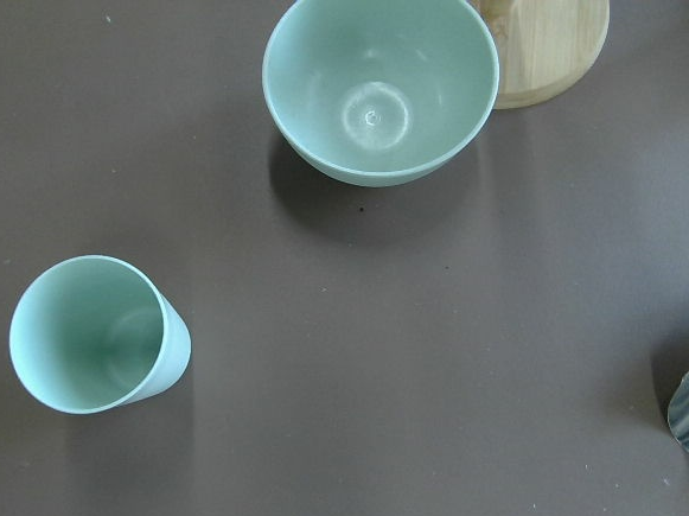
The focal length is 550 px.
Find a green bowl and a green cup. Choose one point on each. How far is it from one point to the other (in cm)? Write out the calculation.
Green bowl: pixel (378, 88), depth: about 36.2 cm
Green cup: pixel (100, 343), depth: about 33.7 cm
Gap in the image plane: about 24.0 cm
Depth gap = 36.2 - 33.7 = 2.5 cm
Total distance = sqrt(gap in the image plane^2 + depth gap^2) = sqrt(24.0^2 + 2.5^2) = 24.1 cm
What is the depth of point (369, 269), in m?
0.346
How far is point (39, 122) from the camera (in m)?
0.383
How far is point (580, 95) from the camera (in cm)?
36.5
